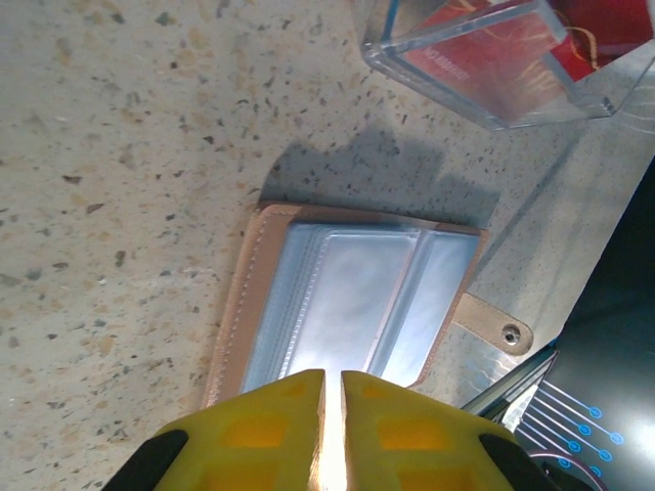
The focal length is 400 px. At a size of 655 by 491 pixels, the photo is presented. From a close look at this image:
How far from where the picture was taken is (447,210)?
0.196 metres

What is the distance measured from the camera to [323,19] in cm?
10.5

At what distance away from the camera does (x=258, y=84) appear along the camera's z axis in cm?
10.0

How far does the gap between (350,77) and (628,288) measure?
680 mm

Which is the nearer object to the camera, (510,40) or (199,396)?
(510,40)

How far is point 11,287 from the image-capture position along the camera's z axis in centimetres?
8.2

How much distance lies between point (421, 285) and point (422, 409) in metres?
0.120

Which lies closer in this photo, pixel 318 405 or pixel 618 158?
pixel 318 405

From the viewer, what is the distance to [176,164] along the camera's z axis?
94mm

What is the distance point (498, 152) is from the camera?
207 millimetres

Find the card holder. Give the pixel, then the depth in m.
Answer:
(358, 292), 0.148 m

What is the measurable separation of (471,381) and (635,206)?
445 mm

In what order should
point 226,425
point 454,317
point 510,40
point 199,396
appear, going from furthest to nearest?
point 454,317 > point 199,396 > point 510,40 > point 226,425

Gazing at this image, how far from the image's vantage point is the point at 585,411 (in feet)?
2.148

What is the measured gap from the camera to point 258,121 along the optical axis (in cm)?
10.5

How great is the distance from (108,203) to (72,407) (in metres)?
0.057

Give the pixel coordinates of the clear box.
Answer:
(500, 63)

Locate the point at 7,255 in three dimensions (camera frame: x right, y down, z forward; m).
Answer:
(-0.064, 0.002, 0.079)

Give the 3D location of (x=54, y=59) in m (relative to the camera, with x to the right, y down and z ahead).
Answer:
(-0.049, -0.033, 0.071)
